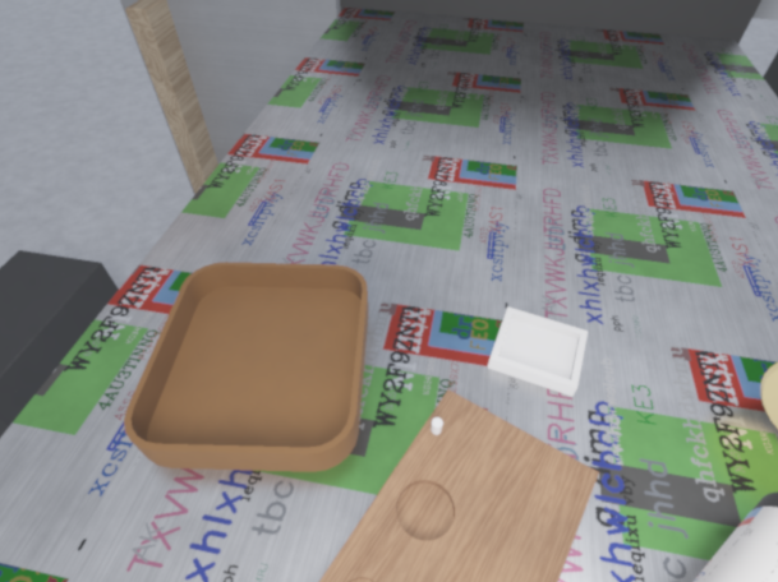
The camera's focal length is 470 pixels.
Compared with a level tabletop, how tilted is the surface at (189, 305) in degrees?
89°.
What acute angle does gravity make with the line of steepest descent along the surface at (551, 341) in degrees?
90°.
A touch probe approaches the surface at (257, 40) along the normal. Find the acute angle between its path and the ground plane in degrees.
0°.
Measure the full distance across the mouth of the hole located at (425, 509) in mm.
41 mm.
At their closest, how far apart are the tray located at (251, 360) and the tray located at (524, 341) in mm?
109 mm.
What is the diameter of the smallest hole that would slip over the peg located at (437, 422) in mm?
8 mm.
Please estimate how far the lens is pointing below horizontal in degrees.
47°.
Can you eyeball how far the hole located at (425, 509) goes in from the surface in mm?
7 mm.
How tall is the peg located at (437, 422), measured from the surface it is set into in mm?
12 mm.
